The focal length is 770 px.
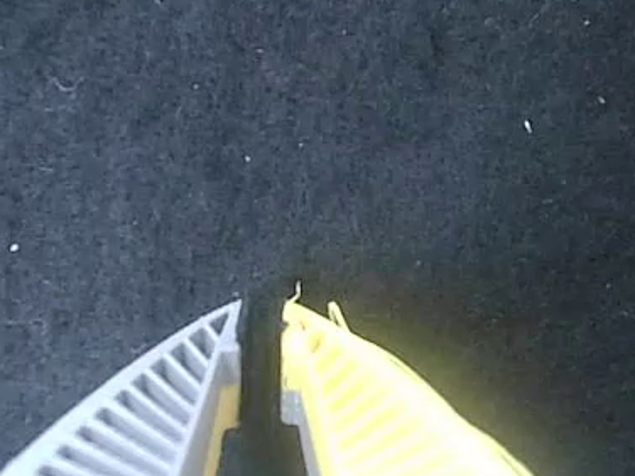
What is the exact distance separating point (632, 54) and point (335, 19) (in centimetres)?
5.3

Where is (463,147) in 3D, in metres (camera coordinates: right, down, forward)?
(0.026, -0.016, 0.135)

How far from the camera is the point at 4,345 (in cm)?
13.6

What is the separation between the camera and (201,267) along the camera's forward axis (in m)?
0.14

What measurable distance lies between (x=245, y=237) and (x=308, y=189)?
0.01 m

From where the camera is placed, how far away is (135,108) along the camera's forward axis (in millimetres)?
136

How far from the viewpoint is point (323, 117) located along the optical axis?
136mm

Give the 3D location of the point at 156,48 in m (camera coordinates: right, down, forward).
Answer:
(-0.029, -0.034, 0.136)

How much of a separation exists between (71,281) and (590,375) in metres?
0.09

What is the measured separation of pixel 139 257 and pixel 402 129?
52mm

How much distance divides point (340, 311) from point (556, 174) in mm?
45

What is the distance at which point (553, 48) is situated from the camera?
135 mm

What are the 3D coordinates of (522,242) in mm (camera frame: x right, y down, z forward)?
(36, 1, 134)

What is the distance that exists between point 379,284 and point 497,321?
22 mm

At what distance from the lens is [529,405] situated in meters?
0.13

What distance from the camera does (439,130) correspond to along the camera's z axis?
0.443ft

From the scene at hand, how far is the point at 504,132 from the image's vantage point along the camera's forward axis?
0.442 ft

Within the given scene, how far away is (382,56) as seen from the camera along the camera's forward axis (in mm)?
136
